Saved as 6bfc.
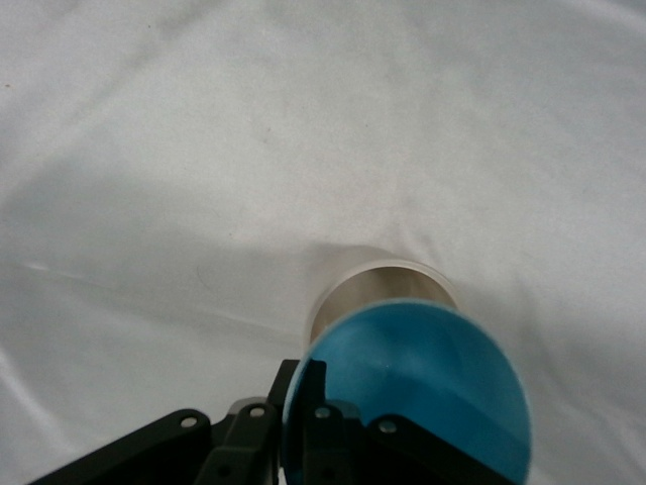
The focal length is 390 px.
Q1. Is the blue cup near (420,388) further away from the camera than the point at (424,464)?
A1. Yes

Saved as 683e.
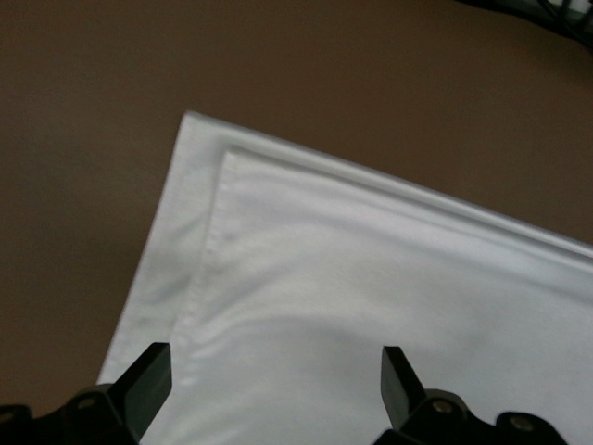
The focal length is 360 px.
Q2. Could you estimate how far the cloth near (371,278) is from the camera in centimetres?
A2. Looking through the camera, the cloth near (371,278) is about 28.6 centimetres away.

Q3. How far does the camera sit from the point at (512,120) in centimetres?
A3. The distance between the lens and the point at (512,120) is 29.0 centimetres.

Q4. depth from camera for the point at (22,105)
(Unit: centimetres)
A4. The depth of the point at (22,105) is 28.1 centimetres.

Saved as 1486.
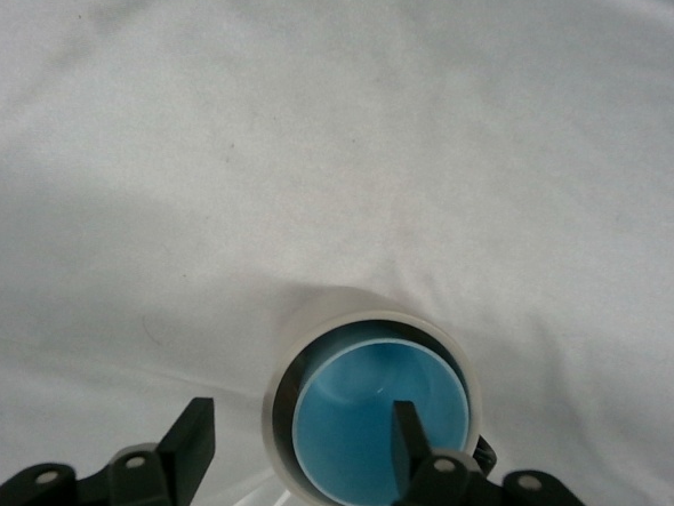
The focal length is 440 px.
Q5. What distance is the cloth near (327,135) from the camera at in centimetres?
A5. Seen from the camera, the cloth near (327,135) lies at a depth of 25.7 centimetres.

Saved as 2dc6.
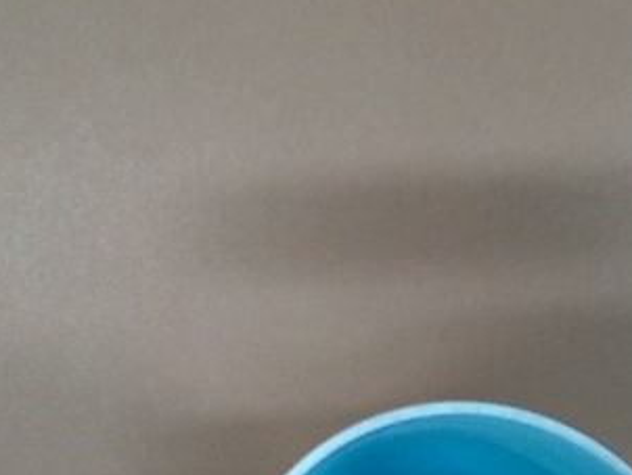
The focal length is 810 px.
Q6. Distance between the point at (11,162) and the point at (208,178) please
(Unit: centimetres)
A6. The 3D distance between the point at (11,162) and the point at (208,178) comes to 6.6 centimetres.

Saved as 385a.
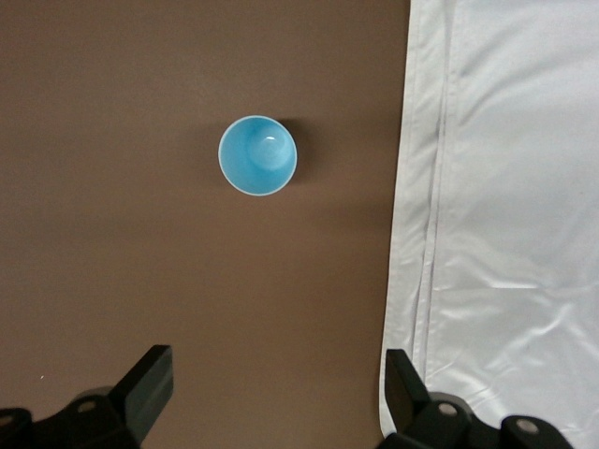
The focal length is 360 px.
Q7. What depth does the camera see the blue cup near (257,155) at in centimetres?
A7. Relative to the camera, the blue cup near (257,155) sits at a depth of 43.1 centimetres.

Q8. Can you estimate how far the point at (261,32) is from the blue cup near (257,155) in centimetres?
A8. The distance from the blue cup near (257,155) to the point at (261,32) is 13.3 centimetres.

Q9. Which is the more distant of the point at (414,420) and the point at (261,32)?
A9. Of the point at (414,420) and the point at (261,32), the one farther from the camera is the point at (261,32).

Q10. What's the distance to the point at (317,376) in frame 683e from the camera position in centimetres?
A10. As far as I can tell, the point at (317,376) in frame 683e is 28.6 centimetres from the camera.

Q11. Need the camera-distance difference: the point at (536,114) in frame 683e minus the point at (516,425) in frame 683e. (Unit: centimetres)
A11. Compared with the point at (516,425) in frame 683e, the point at (536,114) in frame 683e is farther from the lens by 19.7 centimetres.

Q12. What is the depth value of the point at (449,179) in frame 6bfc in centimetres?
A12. The distance between the lens and the point at (449,179) in frame 6bfc is 28.8 centimetres.

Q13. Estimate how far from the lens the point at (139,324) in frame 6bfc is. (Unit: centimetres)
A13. The point at (139,324) in frame 6bfc is at a depth of 28.7 centimetres.

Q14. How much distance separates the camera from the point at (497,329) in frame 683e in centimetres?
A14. The image puts the point at (497,329) in frame 683e at a depth of 28.9 centimetres.

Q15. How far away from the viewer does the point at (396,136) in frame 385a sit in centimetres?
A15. Measured from the camera, the point at (396,136) in frame 385a is 41.4 centimetres away.

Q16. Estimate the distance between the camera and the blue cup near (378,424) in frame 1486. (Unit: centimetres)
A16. The z-distance from the camera to the blue cup near (378,424) in frame 1486 is 23.2 centimetres.

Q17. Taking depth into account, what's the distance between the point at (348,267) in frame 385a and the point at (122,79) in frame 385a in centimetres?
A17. The 3D distance between the point at (348,267) in frame 385a and the point at (122,79) in frame 385a comes to 35.2 centimetres.

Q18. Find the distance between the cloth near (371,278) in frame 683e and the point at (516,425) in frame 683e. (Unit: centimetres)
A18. The actual distance between the cloth near (371,278) in frame 683e and the point at (516,425) in frame 683e is close to 19.3 centimetres.

